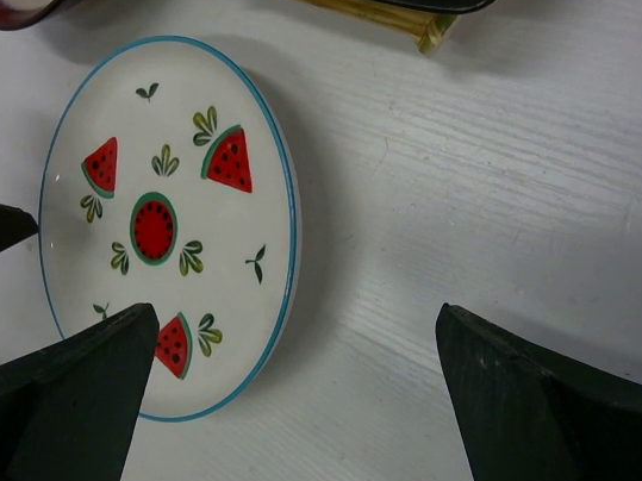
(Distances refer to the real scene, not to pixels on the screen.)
Question: How distant is the point at column 449, row 312 from the point at column 468, row 418?
Answer: A string stretched from the point at column 468, row 418 to the point at column 449, row 312 would measure 3.0cm.

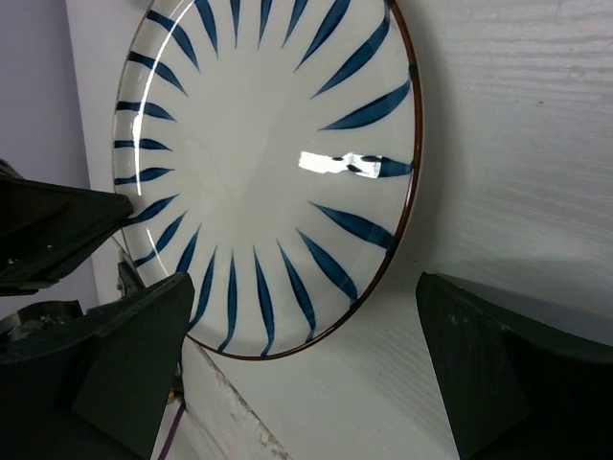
Question: How distant is the point at column 149, row 32 from the point at column 258, row 195?
Answer: A string stretched from the point at column 258, row 195 to the point at column 149, row 32 would measure 12.6cm.

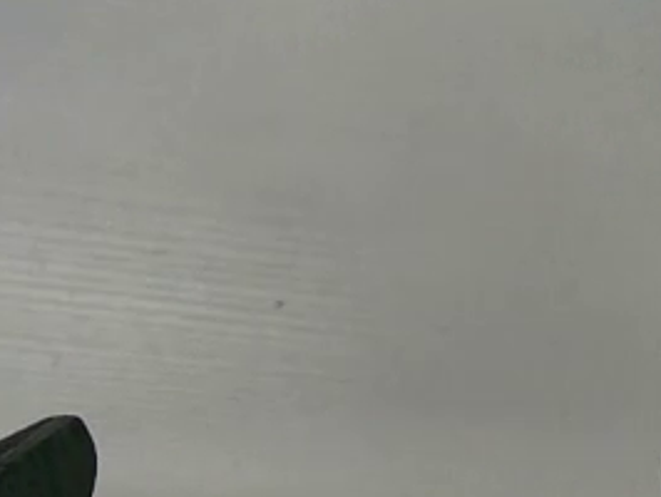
Question: How distant is the point at column 657, row 237 from the point at column 349, row 118?
Answer: A string stretched from the point at column 349, row 118 to the point at column 657, row 237 would measure 12.7cm.

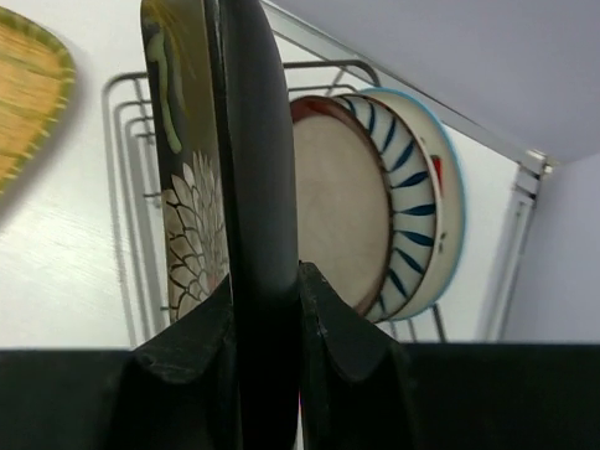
Question: How distant is the point at column 470, row 151 from the point at column 557, row 134?
Answer: A string stretched from the point at column 557, row 134 to the point at column 470, row 151 would measure 10.5cm.

